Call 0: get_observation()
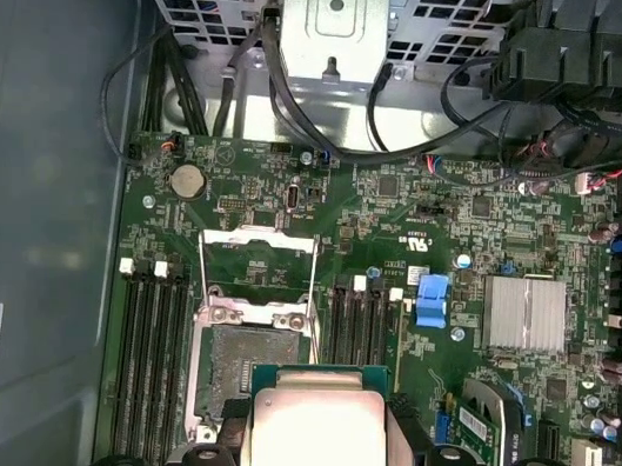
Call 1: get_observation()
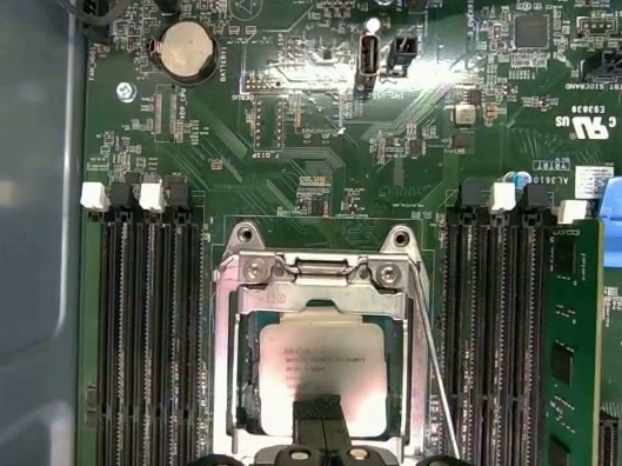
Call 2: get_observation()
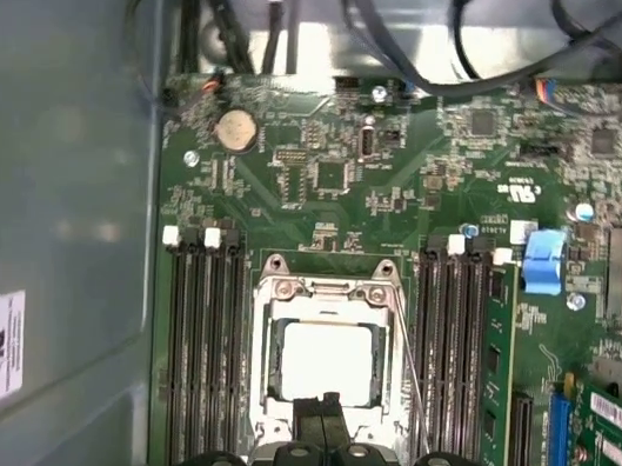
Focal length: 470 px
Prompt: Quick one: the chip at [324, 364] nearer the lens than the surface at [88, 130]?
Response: no

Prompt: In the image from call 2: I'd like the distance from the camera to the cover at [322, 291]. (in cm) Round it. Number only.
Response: 23

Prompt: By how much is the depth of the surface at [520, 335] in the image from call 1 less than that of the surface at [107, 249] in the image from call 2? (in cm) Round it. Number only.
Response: 3

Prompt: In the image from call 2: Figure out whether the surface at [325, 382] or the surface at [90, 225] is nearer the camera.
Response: surface at [90, 225]

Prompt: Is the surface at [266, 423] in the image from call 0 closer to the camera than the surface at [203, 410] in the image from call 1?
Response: yes

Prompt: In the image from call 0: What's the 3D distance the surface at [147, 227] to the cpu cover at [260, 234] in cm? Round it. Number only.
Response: 9

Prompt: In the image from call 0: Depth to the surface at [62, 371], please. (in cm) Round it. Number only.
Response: 23

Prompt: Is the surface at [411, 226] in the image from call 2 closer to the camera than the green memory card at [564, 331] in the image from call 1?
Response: no

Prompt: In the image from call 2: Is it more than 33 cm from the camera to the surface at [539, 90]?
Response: no

